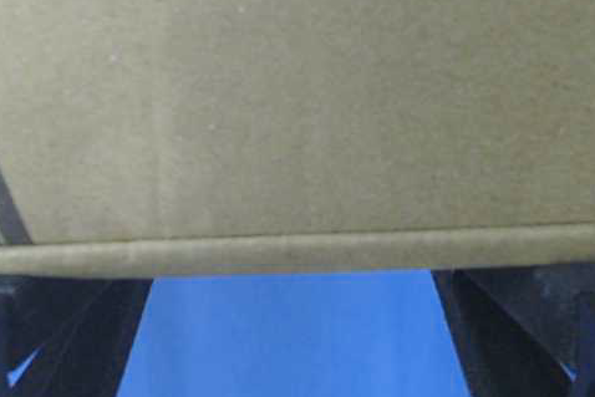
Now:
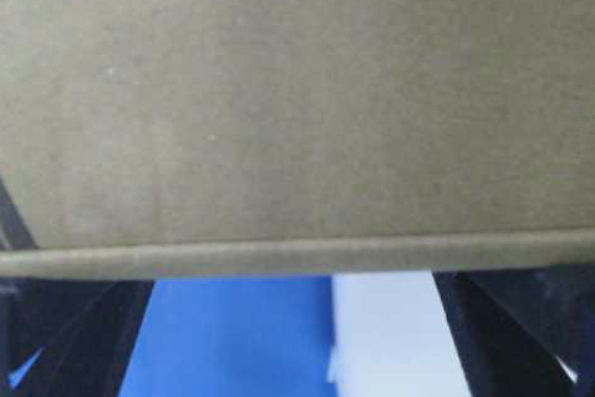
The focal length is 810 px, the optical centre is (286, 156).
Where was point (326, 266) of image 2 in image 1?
moved
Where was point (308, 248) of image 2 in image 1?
moved
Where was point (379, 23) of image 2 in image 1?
moved
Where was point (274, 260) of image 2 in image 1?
moved
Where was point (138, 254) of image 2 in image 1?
moved
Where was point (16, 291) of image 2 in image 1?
on the gripper
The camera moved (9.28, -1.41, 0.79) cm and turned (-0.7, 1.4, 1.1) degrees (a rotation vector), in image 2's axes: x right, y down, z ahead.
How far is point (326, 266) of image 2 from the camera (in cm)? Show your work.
In image 1: it moved, so can't triangulate
Estimated depth ≈ 9.9 cm
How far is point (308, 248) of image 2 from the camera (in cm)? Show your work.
In image 1: it moved, so can't triangulate
Estimated depth ≈ 9.8 cm
